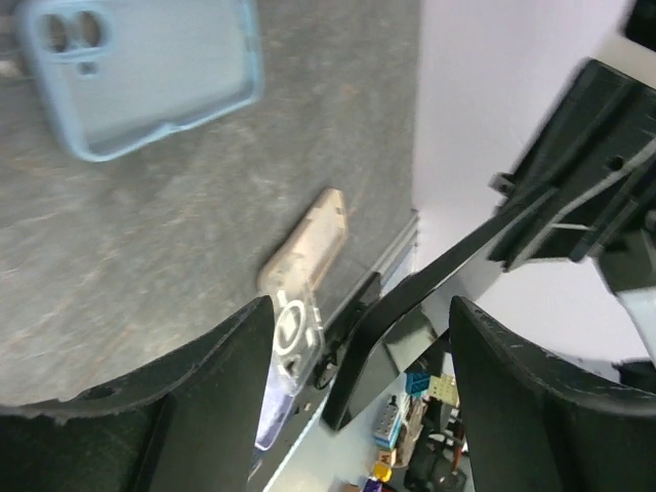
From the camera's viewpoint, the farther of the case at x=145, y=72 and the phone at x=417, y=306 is the case.
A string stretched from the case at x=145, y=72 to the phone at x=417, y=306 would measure 8.5 in.
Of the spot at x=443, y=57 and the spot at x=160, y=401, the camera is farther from the spot at x=443, y=57.
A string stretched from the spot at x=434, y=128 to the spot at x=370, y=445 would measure 24.4 in.
